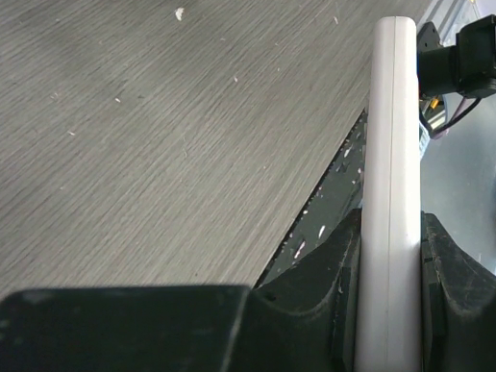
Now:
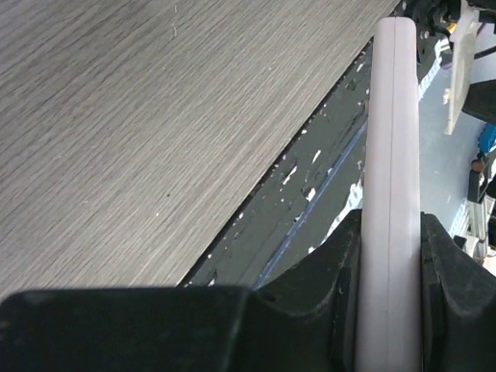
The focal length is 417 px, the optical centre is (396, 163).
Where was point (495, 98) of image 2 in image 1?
moved
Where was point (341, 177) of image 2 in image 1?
hidden
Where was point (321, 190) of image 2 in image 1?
hidden
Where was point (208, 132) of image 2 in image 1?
[221, 223]
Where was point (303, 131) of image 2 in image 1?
[304, 212]
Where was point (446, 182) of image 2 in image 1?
[472, 241]
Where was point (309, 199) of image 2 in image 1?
hidden
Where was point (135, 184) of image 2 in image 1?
[169, 269]
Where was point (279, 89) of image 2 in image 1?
[275, 182]
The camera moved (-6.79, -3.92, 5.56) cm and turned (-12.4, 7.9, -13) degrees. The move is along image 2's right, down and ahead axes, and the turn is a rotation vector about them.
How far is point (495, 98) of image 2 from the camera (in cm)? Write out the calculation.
In image 1: it moved, so can't triangulate
Depth ≈ 19.0 cm
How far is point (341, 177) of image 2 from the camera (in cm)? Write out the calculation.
In image 1: hidden, so can't triangulate
Depth ≈ 38.8 cm
